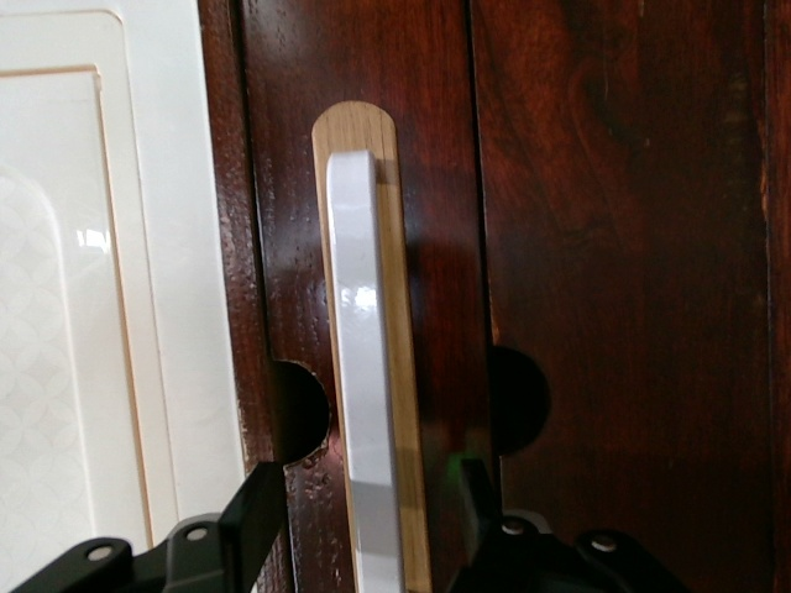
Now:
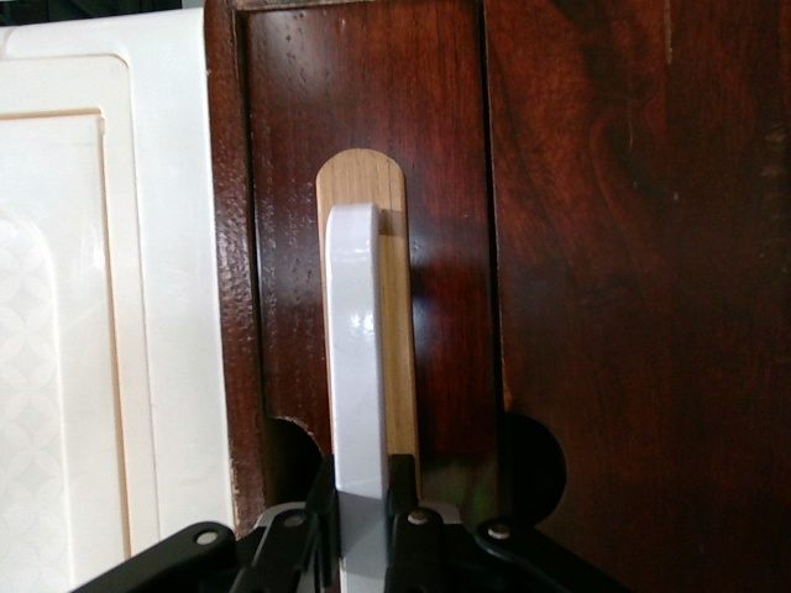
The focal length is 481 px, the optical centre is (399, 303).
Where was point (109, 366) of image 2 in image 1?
[117, 317]
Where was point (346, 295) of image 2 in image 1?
[346, 235]
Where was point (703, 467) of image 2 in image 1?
[672, 390]
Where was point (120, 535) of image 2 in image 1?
[136, 475]
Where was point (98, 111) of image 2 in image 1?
[93, 68]
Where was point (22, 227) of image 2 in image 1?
[24, 185]
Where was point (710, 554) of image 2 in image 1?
[676, 467]
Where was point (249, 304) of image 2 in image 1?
[250, 253]
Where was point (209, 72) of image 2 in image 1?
[203, 27]
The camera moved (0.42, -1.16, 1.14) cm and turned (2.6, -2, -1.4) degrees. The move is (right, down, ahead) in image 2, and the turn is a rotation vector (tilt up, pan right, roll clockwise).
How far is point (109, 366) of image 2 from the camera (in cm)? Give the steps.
Match in image 1: (117, 317)
Lens distortion: small
Corrected for the turn = (117, 317) rotated by (-2.6, 2, 1.4) degrees = (138, 332)
Parallax in y = 332 - 366 = -34 px
Pixels from centre = 332 - 303 = 29 px
Depth = (focal length * move down - pixels from centre * move ahead) / parallax = (481 * (-1.16) - 29 * 1.14) / (-34) = (-557.96 - 33.06) / (-34) = -591.02 / (-34) = 17.4 cm
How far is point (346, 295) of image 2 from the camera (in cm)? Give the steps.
Match in image 1: (346, 235)
Lens distortion: small
Corrected for the turn = (346, 235) rotated by (-2.6, 2, 1.4) degrees = (365, 256)
Parallax in y = 256 - 295 = -39 px
Pixels from centre = 256 - 303 = -47 px
Depth = (focal length * move down - pixels from centre * move ahead) / parallax = (481 * (-1.16) - (-47) * 1.14) / (-39) = (-557.96 - (-53.58)) / (-39) = -504.38 / (-39) = 12.9 cm
